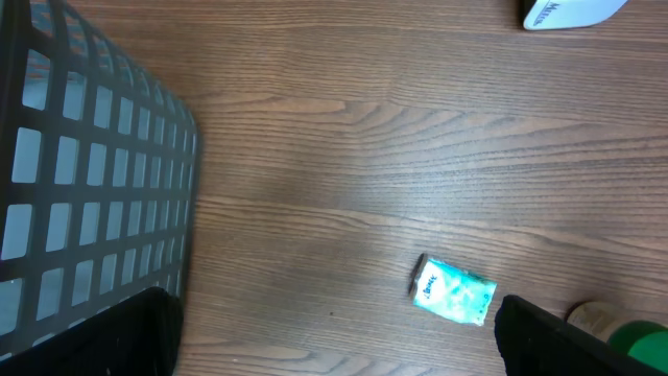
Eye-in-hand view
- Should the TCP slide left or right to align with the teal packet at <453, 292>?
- Right
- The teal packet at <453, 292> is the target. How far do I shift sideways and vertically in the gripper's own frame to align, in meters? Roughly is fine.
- 0.12 meters right / 0.17 meters down
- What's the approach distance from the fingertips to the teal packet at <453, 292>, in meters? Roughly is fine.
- 0.19 meters
